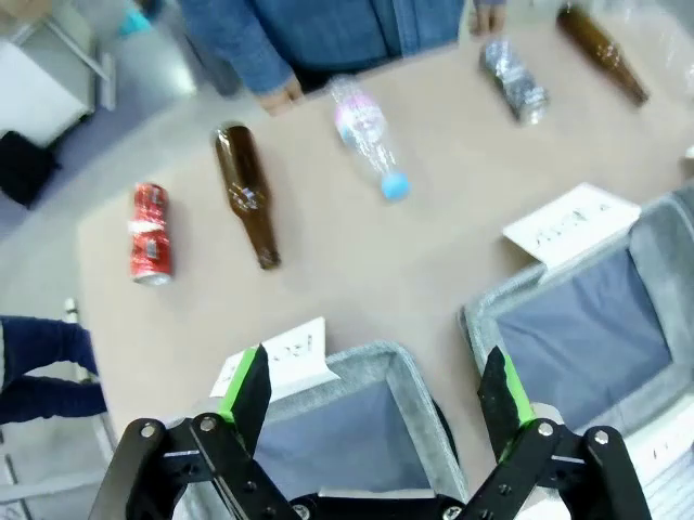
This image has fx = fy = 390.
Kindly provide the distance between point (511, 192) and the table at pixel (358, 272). Roughly 218 mm.
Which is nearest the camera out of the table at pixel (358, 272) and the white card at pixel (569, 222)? The white card is closer.
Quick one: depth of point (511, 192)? Its depth is about 454 mm.
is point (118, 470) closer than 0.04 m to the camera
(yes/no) No
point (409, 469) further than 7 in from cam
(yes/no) Yes
